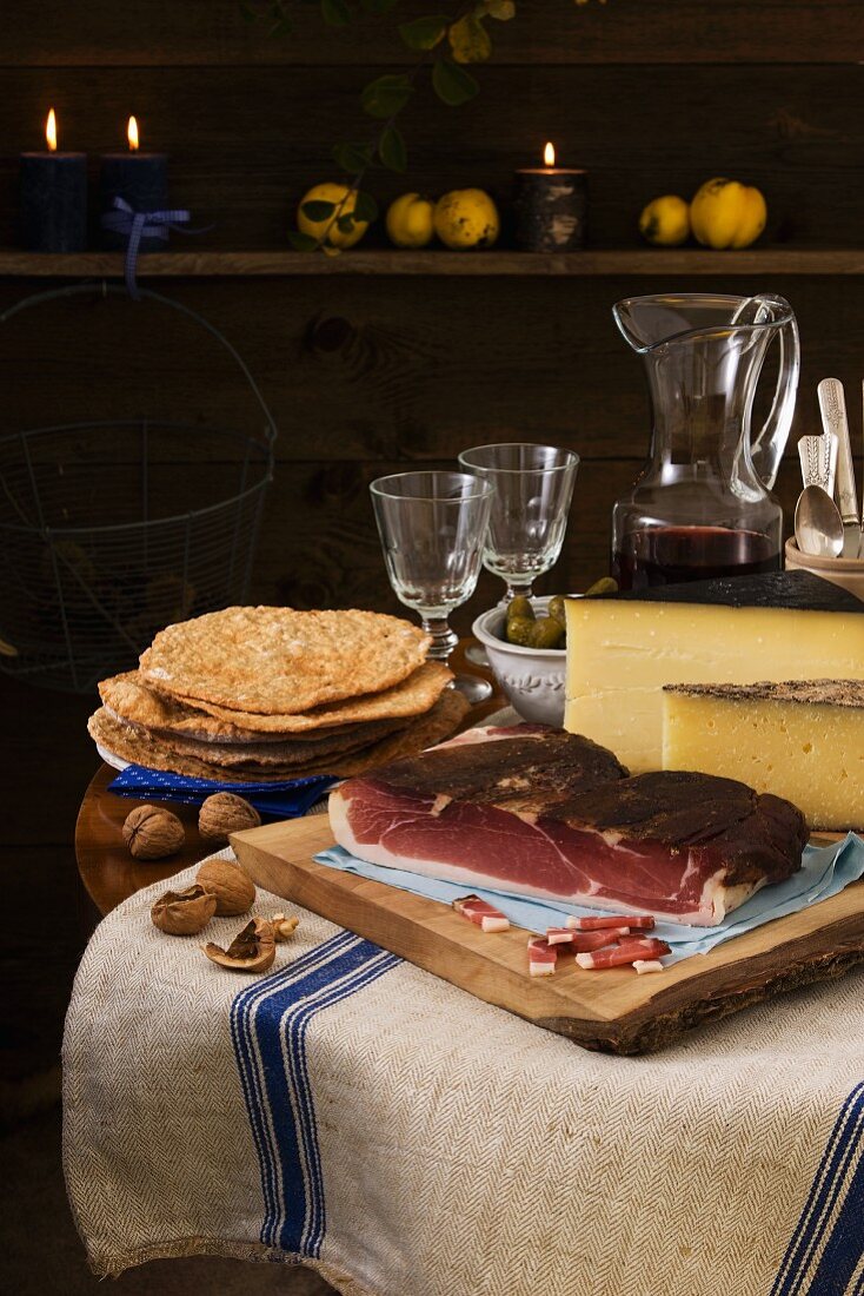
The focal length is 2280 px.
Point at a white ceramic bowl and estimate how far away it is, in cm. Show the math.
Position in the image: (525, 669)
Edge pixels: (489, 610), (559, 727)
Apparent size = sqrt((559 - 489)^2 + (727 - 610)^2) = 136 px
Actual size: about 8.7 cm
Distance = focal length * actual size / apparent size = 2280 * 8.7 / 136 = 145.9 cm
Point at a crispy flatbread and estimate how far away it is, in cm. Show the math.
Position in the image: (253, 773)
Edge pixels: (105, 749), (458, 726)
Apparent size = sqrt((458 - 105)^2 + (749 - 726)^2) = 354 px
Actual size: about 22.0 cm
Distance = focal length * actual size / apparent size = 2280 * 22.0 / 354 = 141.7 cm
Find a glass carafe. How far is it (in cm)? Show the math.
Position in the image: (706, 438)
Edge pixels: (691, 579), (722, 296)
Apparent size = sqrt((722 - 691)^2 + (579 - 296)^2) = 285 px
Actual size: about 18.2 cm
Distance = focal length * actual size / apparent size = 2280 * 18.2 / 285 = 145.6 cm
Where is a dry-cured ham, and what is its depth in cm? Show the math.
Position in the image: (571, 827)
Edge pixels: (331, 795), (801, 854)
Apparent size = sqrt((801 - 331)^2 + (854 - 795)^2) = 474 px
Actual size: about 25.1 cm
Distance = focal length * actual size / apparent size = 2280 * 25.1 / 474 = 120.7 cm
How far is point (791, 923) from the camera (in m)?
1.161
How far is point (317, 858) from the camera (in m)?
1.241
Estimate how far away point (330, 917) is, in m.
1.224
